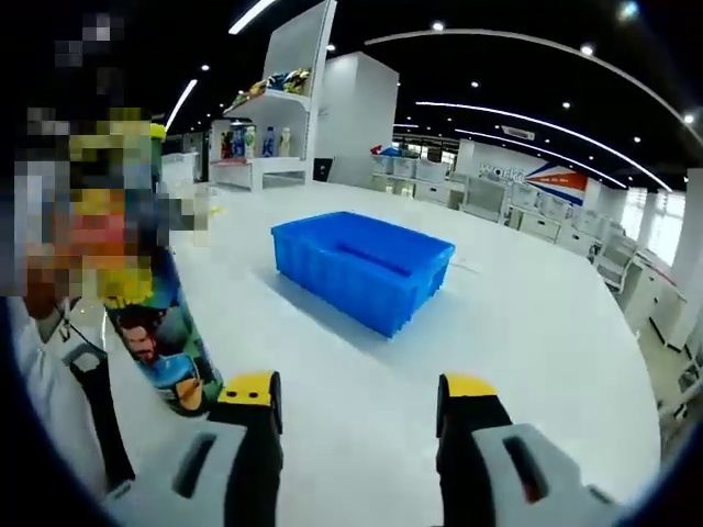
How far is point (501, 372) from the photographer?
20.1 cm

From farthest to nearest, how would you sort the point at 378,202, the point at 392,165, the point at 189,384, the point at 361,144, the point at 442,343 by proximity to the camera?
the point at 361,144
the point at 392,165
the point at 378,202
the point at 442,343
the point at 189,384

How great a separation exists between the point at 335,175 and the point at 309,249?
8.348ft

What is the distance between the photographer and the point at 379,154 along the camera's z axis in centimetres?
263.6

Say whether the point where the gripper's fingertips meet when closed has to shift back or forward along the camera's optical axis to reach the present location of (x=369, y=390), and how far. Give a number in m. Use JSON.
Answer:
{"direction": "forward", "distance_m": 0.057}

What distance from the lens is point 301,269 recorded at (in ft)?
1.013

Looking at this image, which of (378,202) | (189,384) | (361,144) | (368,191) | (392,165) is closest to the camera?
(189,384)

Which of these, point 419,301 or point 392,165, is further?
point 392,165

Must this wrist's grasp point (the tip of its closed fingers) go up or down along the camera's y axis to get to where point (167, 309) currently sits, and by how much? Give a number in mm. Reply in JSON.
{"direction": "up", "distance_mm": 29}

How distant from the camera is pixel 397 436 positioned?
144 mm

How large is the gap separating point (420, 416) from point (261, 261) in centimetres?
34.3

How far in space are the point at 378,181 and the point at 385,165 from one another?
232mm

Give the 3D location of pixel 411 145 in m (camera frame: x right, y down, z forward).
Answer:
(1.300, -3.234, 5.602)

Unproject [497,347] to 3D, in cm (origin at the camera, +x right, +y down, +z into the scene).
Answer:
(16.4, 10.1, 23.7)

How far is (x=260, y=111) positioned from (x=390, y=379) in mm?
1544

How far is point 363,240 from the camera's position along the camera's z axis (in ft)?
1.343

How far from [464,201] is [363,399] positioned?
7.773 feet

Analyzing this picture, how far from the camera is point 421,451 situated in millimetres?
130

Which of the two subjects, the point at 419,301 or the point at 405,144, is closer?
the point at 419,301

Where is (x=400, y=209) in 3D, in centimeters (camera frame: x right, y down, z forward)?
(13.9, -20.9, 84.6)

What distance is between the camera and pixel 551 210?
160.1 cm

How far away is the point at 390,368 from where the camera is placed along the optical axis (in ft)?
0.689

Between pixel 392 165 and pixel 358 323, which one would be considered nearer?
pixel 358 323

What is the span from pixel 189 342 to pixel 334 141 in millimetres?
3060

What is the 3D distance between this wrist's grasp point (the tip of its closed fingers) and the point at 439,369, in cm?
11.8

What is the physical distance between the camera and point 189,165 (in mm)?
813

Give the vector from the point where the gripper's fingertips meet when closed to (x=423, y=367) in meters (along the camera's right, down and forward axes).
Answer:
(0.049, 0.048, 0.085)
